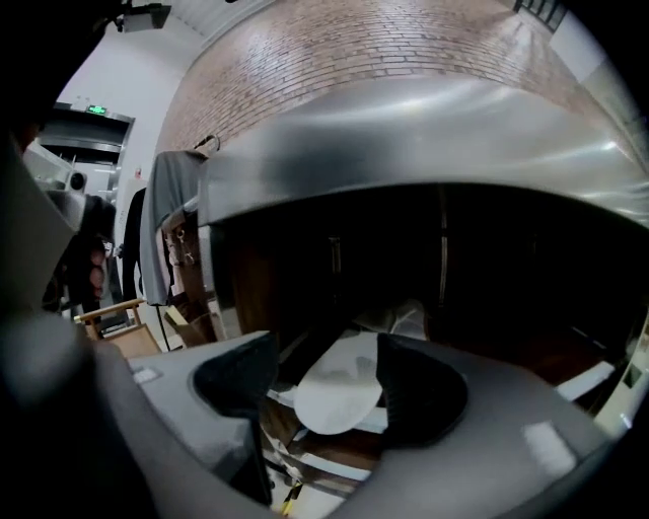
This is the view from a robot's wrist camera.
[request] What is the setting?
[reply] Indoors, at a metal counter by a brick wall
[request] Which one is more in the foreground, the point at (420, 303) or the point at (426, 133)?
[reply] The point at (426, 133)
[request] Are the camera and the point at (302, 164) separated by more than 0.2 m? (Y/N)
[reply] N
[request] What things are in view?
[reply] Metal counter, white oval object, grey cloth, gripper, brick wall, exit sign
[request] Okay, the point at (273, 136) versus the point at (389, 308): which one's closer to the camera?
[reply] The point at (273, 136)
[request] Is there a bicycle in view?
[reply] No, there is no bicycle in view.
[request] Compared with the point at (443, 282), is the point at (364, 188) closer to the camera? (Y/N)
[reply] Y
